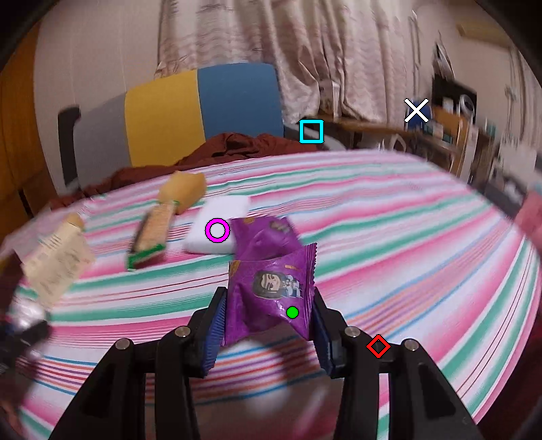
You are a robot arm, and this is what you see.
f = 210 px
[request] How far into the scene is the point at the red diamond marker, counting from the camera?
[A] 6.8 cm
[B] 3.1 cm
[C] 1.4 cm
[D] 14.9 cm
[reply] A
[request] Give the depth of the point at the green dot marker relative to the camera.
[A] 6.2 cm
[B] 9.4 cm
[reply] B
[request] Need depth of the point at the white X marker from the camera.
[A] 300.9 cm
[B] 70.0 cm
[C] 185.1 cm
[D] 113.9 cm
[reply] D
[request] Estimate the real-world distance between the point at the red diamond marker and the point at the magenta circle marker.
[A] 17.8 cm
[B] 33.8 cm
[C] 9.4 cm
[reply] A
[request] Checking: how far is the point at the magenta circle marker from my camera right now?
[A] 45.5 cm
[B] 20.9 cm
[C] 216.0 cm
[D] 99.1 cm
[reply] B
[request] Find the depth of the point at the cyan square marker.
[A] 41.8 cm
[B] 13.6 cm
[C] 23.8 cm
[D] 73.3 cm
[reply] D
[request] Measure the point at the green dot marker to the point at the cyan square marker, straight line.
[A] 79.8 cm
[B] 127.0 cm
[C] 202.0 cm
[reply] A
